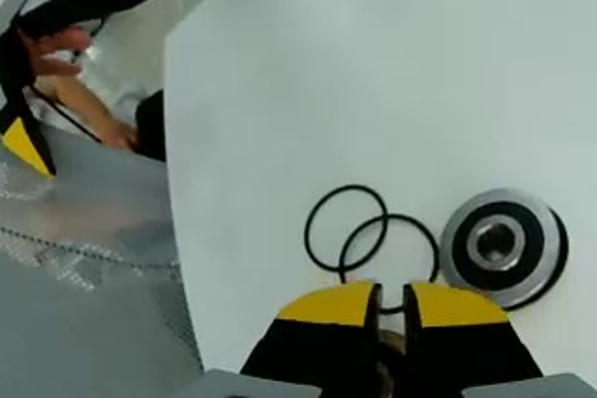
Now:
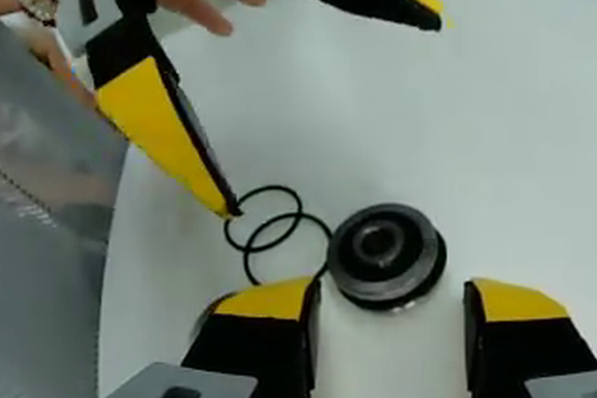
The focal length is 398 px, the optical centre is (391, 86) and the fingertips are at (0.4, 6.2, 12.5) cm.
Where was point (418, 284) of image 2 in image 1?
[545, 282]
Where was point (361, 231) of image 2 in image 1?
[473, 233]
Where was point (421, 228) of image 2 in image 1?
[536, 214]
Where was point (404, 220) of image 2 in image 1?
[516, 210]
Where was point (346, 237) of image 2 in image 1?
[457, 242]
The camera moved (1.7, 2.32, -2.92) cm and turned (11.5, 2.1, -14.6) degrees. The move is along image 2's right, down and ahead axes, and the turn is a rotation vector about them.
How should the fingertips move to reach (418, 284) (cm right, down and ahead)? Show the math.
Same point in image 1: (545, 282)
Lens distortion: too large to triangulate
Depth by eye: about 12.1 cm
Right of the camera: about 0.9 cm
Down from the camera: about 6.6 cm
Offset = (right, down, depth) - fingertips = (0.9, 6.6, 12.1) - (0.4, 6.2, 12.5) = (0.5, 0.4, -0.4) cm
If I closed now, would that point be between the fingertips? yes
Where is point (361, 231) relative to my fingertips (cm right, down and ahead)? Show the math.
Same point in image 1: (473, 233)
Lens distortion: small
Corrected for the turn = (473, 233) rotated by (-11.5, -2.1, 14.6) degrees = (412, 347)
Disparity in y = 347 - 231 = 116 px
Pixels from centre = 347 - 86 = 261 px
Depth = (focal length * move down - pixels from centre * move ahead) / disparity = (398 * 2.32 - 261 * (-2.92)) / 116 = (923.36 - (-762.12)) / 116 = 1685.48 / 116 = 14.5 cm
Right of the camera: about -1.2 cm
Down from the camera: about 5.6 cm
Offset = (right, down, depth) - fingertips = (-1.2, 5.6, 14.5) - (0.4, 6.2, 12.5) = (-1.6, -0.6, 2.0) cm
If I closed now, would that point be between the fingertips? no
